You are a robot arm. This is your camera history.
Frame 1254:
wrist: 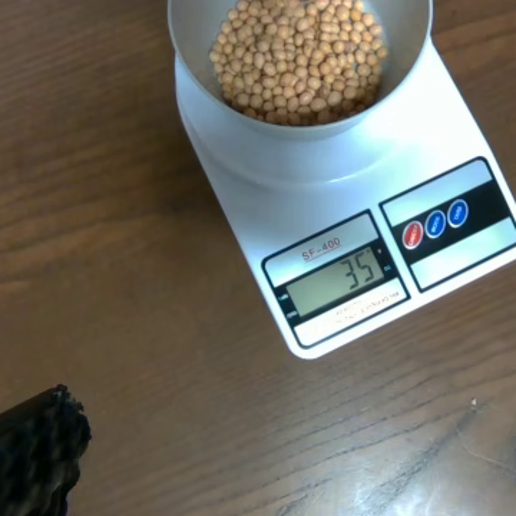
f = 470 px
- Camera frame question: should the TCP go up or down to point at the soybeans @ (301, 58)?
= up
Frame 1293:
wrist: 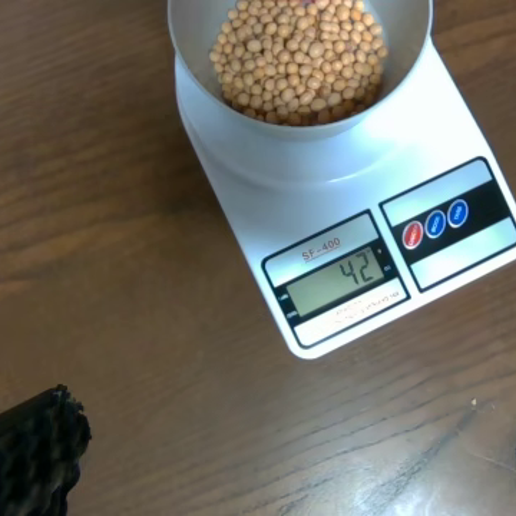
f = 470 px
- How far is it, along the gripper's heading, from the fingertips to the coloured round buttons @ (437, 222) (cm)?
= 17.3
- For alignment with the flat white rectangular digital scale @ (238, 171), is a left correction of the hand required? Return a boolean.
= true
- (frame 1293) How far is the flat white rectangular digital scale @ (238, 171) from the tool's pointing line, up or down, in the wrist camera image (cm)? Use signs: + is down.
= -0.4
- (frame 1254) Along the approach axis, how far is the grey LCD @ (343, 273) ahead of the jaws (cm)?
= 15.7
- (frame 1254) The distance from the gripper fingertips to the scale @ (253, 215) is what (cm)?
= 17.3
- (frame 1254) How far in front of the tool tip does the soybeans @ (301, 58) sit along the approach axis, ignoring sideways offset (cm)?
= 18.4
